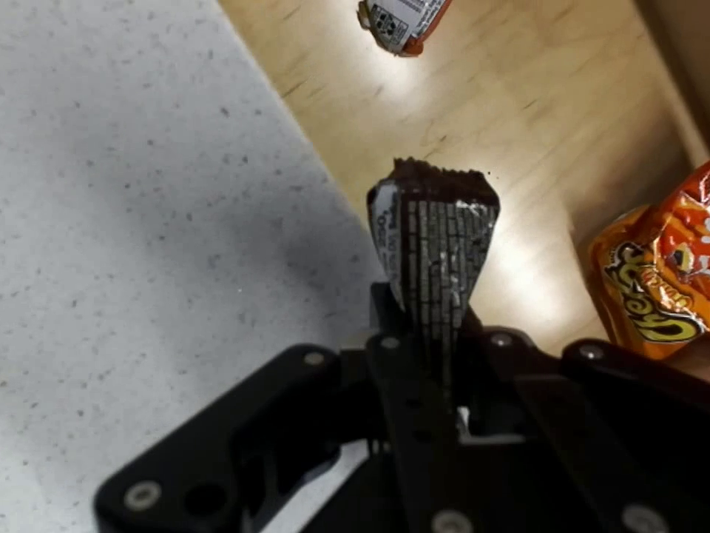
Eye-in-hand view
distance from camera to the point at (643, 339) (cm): 33.3
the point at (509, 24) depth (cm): 31.7
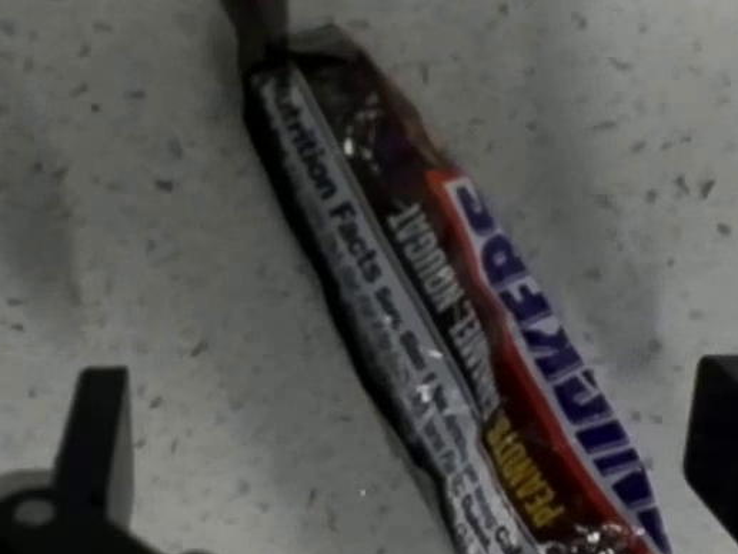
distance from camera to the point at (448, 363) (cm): 15.6
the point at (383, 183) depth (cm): 14.8
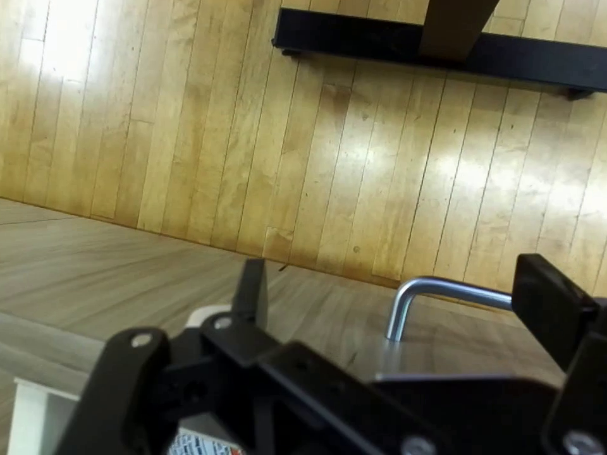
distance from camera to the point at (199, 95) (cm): 97.0
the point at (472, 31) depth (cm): 66.0
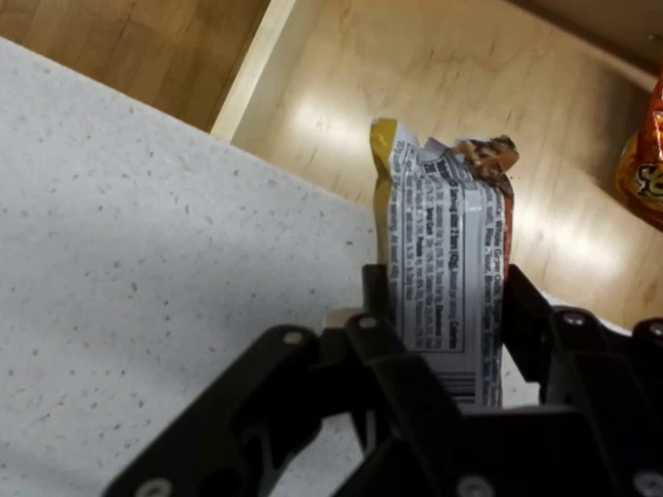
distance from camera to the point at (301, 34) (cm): 34.1
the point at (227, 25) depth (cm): 105.1
